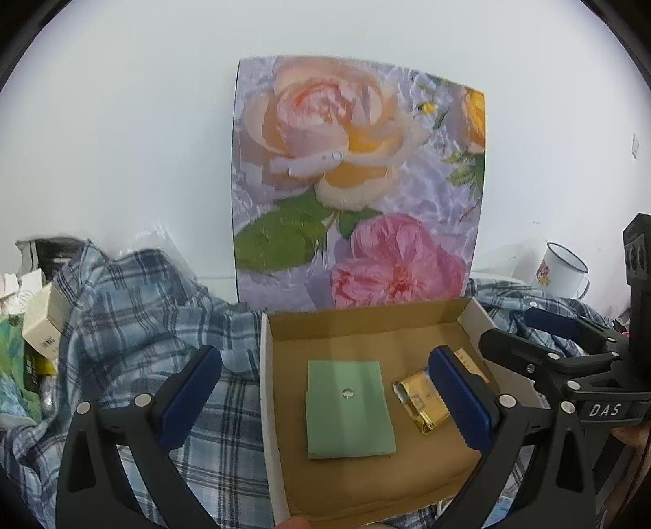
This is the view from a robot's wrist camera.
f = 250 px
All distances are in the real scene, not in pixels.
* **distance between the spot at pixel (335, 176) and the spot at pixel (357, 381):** 0.200 meters
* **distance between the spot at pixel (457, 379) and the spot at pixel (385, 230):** 0.209 meters
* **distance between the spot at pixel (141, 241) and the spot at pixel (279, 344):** 0.237 meters
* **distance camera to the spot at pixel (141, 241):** 0.272 meters
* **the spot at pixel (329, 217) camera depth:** 0.258 meters
